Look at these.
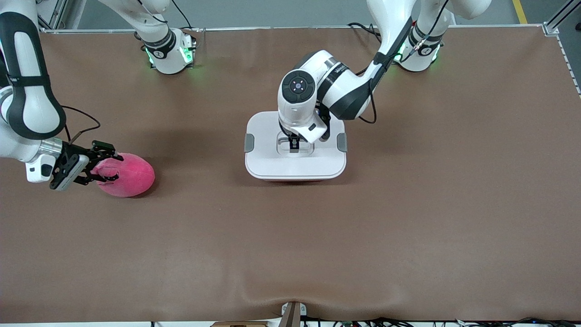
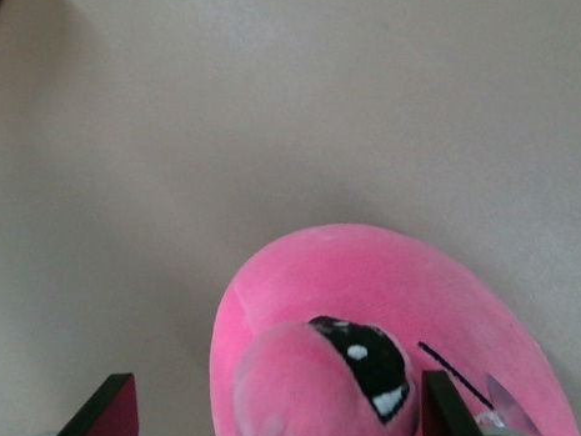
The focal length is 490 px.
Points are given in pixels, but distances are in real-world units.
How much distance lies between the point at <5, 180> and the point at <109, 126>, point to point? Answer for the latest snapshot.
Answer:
118 mm
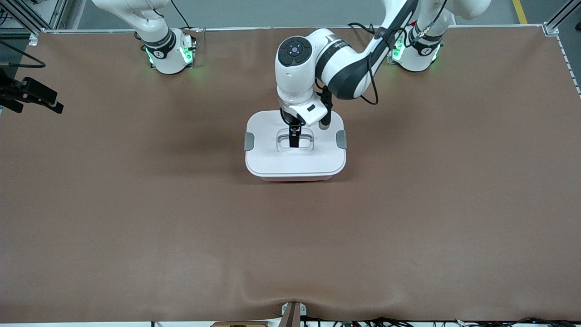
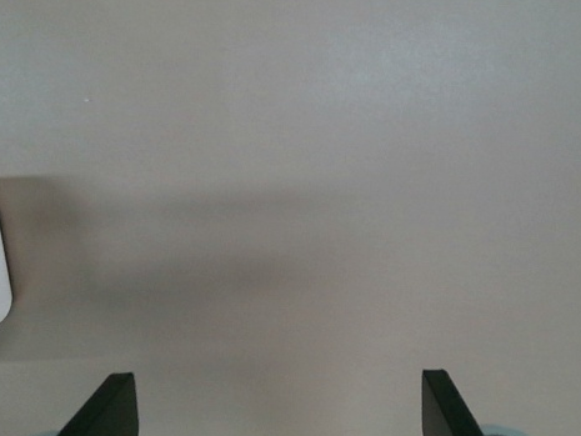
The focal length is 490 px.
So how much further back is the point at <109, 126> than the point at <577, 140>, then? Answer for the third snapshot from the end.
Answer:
130 mm
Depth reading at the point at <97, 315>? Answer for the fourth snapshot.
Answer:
680 mm
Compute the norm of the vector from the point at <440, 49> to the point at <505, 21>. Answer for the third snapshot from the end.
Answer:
40 mm
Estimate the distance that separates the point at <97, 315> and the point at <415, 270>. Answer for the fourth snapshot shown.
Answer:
438 mm
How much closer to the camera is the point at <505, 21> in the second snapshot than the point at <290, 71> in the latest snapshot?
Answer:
311 mm
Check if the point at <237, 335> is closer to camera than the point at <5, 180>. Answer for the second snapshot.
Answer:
yes
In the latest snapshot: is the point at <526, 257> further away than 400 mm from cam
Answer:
yes
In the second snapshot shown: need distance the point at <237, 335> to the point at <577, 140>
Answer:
213 mm
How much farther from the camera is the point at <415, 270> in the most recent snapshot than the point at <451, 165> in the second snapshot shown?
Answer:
346 mm
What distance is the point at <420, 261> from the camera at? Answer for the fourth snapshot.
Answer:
629 mm
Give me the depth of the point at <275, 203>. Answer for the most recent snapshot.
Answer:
628 mm
